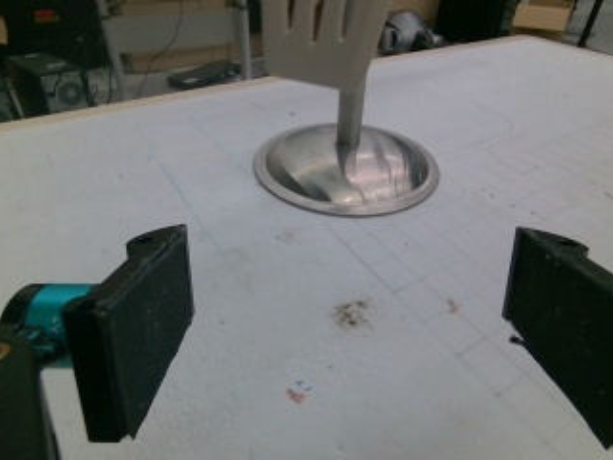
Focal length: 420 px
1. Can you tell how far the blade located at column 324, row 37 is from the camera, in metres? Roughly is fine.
Around 0.27m.
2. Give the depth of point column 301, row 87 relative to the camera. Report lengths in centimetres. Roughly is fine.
Around 49cm.
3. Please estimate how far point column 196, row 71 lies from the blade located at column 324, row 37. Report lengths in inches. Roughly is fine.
Around 89in.
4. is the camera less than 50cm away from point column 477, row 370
Yes.
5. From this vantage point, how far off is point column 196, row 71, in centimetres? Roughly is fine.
Around 231cm.
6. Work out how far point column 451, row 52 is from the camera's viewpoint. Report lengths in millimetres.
Around 622mm.
